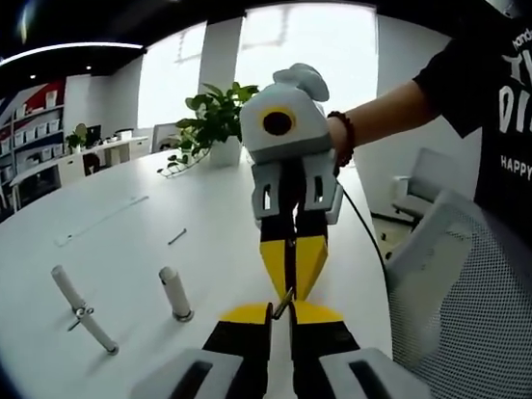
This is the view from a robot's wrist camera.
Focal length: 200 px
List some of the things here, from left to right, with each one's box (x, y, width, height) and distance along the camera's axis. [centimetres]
white cylindrical rod: [159, 267, 35, 55], 16.7 cm
green potted plant: [169, 82, 90, 86], 71.4 cm
dark beaded bracelet: [328, 111, 28, 56], 24.4 cm
gray mesh office chair: [391, 147, 68, 76], 157.2 cm

